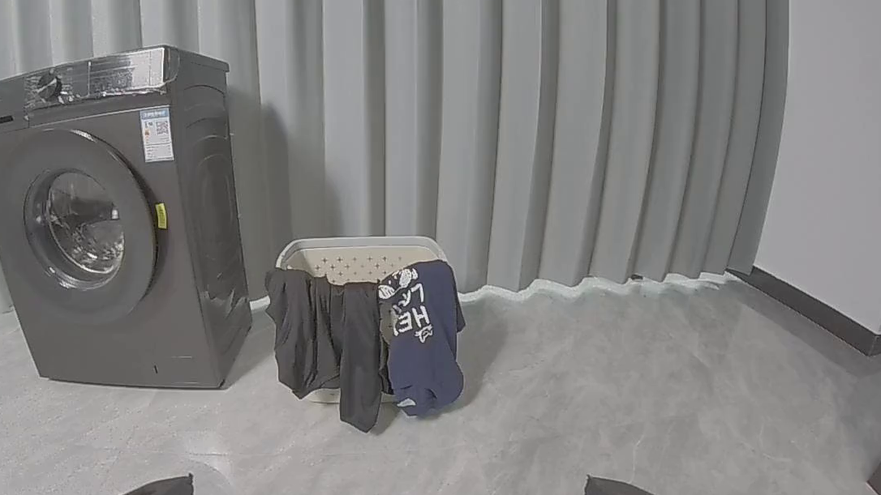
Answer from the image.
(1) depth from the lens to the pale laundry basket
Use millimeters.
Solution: 1116 millimeters
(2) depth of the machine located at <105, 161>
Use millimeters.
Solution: 772 millimeters
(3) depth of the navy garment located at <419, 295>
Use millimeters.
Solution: 849 millimeters
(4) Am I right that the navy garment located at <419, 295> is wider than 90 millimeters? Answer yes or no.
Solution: Yes
